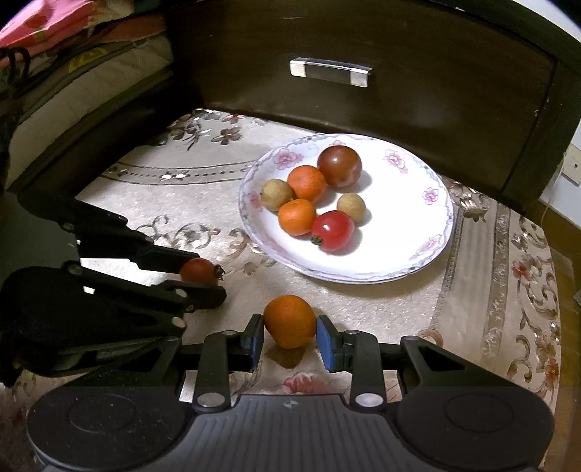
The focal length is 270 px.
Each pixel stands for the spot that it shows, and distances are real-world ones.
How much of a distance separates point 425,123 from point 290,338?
10.04 inches

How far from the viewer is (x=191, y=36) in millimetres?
274

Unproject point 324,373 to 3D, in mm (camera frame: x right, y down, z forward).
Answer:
(20, 75, 159)

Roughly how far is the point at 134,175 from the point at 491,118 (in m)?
0.418

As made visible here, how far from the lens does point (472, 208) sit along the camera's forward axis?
234mm

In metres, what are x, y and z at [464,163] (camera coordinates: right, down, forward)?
(0.191, -0.102, 0.243)

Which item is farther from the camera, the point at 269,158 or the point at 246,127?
the point at 246,127

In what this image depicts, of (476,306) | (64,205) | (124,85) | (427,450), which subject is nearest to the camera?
(427,450)

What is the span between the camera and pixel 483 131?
0.203 m

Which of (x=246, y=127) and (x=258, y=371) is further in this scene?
(x=246, y=127)

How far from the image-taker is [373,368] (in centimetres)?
7.2

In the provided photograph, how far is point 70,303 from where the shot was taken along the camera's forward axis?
0.258 ft

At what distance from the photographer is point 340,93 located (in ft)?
0.864

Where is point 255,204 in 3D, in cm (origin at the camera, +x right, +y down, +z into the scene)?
(-3.1, -4.2, 22.0)

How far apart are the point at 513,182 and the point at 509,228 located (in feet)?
0.178

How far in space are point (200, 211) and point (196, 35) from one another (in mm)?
280

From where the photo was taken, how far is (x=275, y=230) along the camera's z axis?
0.215 meters

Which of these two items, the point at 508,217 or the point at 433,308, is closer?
the point at 433,308

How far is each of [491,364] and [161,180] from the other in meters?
0.372

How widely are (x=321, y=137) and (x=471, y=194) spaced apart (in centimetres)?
17.5

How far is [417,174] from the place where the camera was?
0.231 m

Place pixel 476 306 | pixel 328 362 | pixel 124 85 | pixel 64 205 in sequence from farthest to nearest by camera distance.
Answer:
pixel 124 85 → pixel 476 306 → pixel 64 205 → pixel 328 362

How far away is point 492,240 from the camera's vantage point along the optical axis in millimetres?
212
